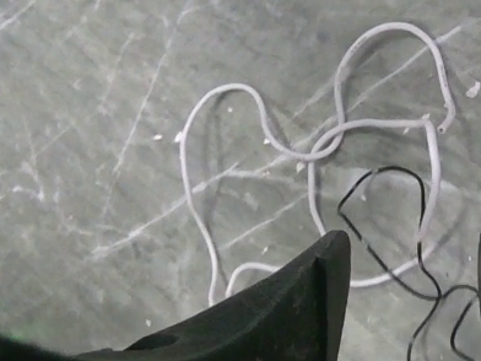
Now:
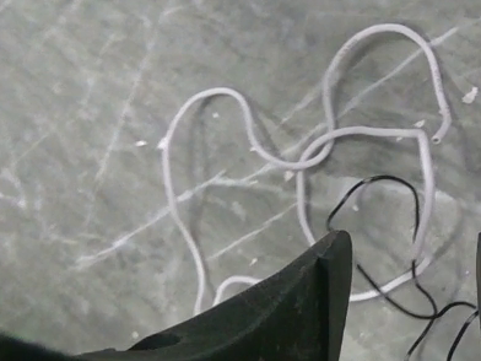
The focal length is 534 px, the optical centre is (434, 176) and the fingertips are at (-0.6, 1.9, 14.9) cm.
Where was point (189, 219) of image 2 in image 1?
[203, 209]
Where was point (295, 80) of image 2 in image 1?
[307, 76]
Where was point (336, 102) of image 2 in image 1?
[346, 97]
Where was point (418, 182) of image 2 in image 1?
[424, 172]
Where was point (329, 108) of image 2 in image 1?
[339, 102]
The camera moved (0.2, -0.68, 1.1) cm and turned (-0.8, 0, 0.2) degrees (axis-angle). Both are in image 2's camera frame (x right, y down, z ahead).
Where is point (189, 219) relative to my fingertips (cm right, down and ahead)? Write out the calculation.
Match in image 1: (203, 209)
Lens distortion: small
Without the rotation = (203, 209) rotated by (0.8, 0, -0.2) degrees = (203, 202)
Parallax in y = 202 - 219 = -17 px
Pixels from centre = 202 - 176 = 26 px
Depth = (focal length · move down - pixels from centre · move ahead) / parallax = (534 · (-0.68) - 26 · 1.1) / (-17) = (-363.12 - 28.6) / (-17) = -391.72 / (-17) = 23.0 cm
Right of the camera = (x - centre x) · depth / focal length = (189 - 434) · 23.0 / 534 = -10.6 cm
Down from the camera = (y - centre y) · depth / focal length = (219 - 176) · 23.0 / 534 = 1.9 cm
Offset = (right, down, depth) - fingertips = (-10.6, 1.9, 23.0) - (-0.6, 1.9, 14.9) = (-10.0, 0.0, 8.1) cm
Between the fingers? no
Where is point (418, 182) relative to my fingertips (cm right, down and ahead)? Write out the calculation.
Match in image 1: (424, 172)
Lens distortion: small
Without the rotation = (424, 172) rotated by (0.8, 0, -0.2) degrees = (424, 165)
Parallax in y = 165 - 182 = -17 px
Pixels from centre = 165 - 176 = -11 px
Depth = (focal length · move down - pixels from centre · move ahead) / parallax = (534 · (-0.68) - (-11) · 1.1) / (-17) = (-363.12 - (-12.1)) / (-17) = -351.02 / (-17) = 20.6 cm
Right of the camera = (x - centre x) · depth / focal length = (418 - 434) · 20.6 / 534 = -0.6 cm
Down from the camera = (y - centre y) · depth / focal length = (182 - 176) · 20.6 / 534 = 0.2 cm
Offset = (right, down, depth) - fingertips = (-0.6, 0.2, 20.6) - (-0.6, 1.9, 14.9) = (0.0, -1.7, 5.7) cm
Between the fingers? no
